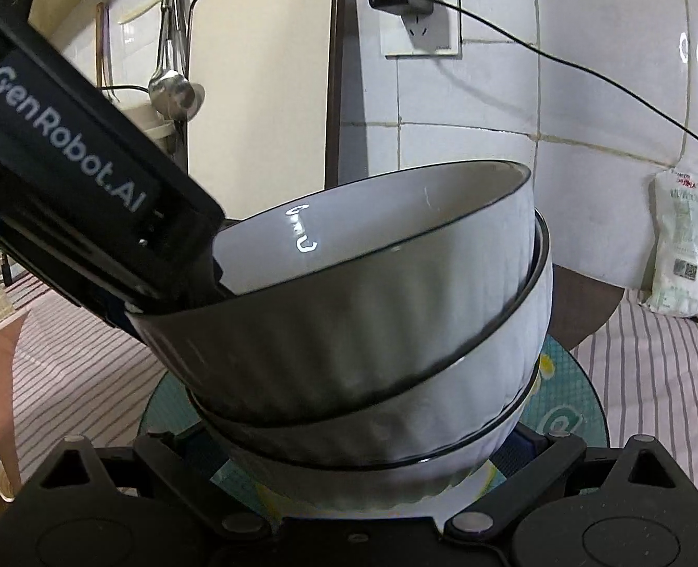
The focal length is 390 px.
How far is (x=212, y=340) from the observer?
0.063 metres

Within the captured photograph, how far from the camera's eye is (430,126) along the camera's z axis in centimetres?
38.6

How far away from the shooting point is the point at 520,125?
1.093 feet

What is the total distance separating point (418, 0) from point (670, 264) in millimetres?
325

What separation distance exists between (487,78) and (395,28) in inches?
4.30

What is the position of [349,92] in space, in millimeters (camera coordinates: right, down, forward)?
(-1, -223, 415)

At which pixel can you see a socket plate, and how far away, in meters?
[420,30], 0.333 meters

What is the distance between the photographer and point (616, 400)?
193 millimetres

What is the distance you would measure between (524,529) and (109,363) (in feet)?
0.986

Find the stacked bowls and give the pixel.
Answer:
[363, 337]

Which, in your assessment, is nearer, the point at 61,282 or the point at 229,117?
the point at 61,282

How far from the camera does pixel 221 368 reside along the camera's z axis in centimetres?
6.6

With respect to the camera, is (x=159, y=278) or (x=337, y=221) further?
(x=337, y=221)

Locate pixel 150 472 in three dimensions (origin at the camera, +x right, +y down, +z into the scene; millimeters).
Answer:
(-44, 40, 70)

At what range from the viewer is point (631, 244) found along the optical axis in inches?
12.26

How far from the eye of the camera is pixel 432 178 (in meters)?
0.138

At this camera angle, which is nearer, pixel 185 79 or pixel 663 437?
pixel 663 437

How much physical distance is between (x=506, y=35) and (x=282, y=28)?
9.80 inches

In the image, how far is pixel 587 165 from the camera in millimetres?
310
